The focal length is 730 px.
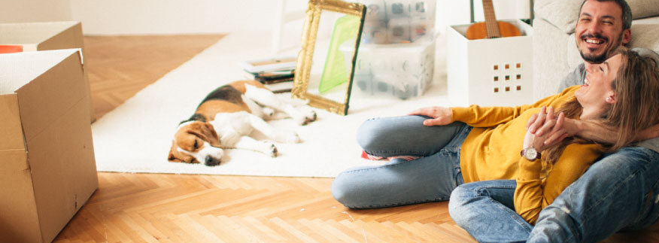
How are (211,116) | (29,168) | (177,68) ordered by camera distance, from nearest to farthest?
(29,168) < (211,116) < (177,68)

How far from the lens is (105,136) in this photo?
3.23 m

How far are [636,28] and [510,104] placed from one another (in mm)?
944

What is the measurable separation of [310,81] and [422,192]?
1843mm

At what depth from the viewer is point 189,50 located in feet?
16.4

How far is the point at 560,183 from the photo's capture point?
5.96ft

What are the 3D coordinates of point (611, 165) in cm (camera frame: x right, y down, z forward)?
(69, 11, 175)

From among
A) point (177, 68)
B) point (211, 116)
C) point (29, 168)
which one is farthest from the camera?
point (177, 68)

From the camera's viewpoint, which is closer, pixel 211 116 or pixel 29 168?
pixel 29 168

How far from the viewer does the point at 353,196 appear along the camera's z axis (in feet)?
7.45

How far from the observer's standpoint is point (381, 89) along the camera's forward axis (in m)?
3.65

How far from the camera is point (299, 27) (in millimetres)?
5292

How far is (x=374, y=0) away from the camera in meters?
3.56

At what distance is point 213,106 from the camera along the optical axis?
3.12m

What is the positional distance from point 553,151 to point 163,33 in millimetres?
4293

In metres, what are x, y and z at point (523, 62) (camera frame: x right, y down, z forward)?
(0.85, -0.26, 3.15)

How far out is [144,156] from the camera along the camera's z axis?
2924 millimetres

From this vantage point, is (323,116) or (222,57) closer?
(323,116)

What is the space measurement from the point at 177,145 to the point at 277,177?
1.49ft

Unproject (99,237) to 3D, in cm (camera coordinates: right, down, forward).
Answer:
(-70, 35, 224)

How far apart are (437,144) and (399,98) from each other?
1.42 metres

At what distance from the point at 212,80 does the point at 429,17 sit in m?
1.31

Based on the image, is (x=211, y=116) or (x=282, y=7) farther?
(x=282, y=7)
